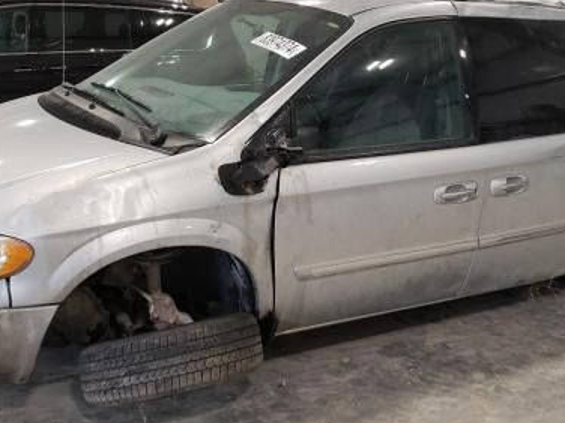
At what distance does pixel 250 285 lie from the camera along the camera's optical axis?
2447 millimetres

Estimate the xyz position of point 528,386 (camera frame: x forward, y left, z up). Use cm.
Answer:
(277, -93, -66)

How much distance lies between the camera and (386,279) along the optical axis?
268 centimetres

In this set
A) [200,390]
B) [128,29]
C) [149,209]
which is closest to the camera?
[149,209]

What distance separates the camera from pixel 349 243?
254cm

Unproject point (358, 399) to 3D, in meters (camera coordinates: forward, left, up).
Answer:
(2.60, -0.27, -0.67)

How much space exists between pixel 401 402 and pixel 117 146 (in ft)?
4.42

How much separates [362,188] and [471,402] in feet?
2.87

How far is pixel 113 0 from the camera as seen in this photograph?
6.08 metres

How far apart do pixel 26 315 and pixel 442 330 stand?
1826mm

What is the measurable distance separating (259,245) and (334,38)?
0.80 m

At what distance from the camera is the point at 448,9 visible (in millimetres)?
2787

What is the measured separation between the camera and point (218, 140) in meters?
2.31

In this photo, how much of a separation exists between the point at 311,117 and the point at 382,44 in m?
0.44

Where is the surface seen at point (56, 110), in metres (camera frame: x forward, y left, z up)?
(2.78, 0.89, 0.40)

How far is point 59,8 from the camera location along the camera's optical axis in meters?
5.89

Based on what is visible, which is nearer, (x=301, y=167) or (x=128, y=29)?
(x=301, y=167)

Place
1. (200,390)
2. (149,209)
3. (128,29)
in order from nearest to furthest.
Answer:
1. (149,209)
2. (200,390)
3. (128,29)

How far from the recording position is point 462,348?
9.94 feet

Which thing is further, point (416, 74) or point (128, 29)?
point (128, 29)

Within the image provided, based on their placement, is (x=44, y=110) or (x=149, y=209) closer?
(x=149, y=209)

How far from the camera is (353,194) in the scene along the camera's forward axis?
2489 mm

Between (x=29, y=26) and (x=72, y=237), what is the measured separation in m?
4.33
